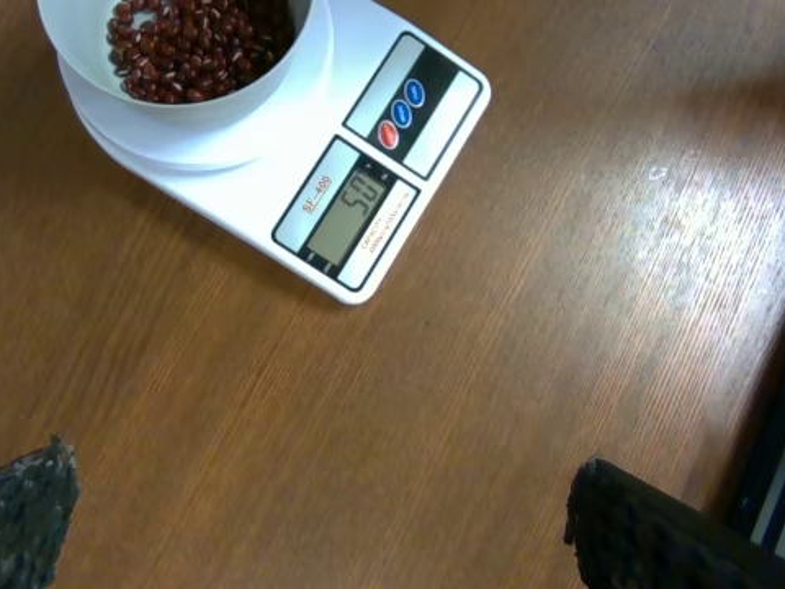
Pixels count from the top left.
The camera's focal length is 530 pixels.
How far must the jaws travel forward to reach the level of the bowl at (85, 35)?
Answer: The bowl is 20.7 centimeters ahead.
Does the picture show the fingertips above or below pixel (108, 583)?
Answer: In the picture, the fingertips are above pixel (108, 583).
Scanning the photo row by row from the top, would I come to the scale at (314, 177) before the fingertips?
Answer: Yes.
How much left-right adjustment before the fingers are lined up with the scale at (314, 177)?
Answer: Maybe 0.9 centimeters left.
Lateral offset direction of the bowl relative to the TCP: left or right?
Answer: Pretty sure it's left.
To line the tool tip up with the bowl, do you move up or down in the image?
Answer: The gripper should go up.
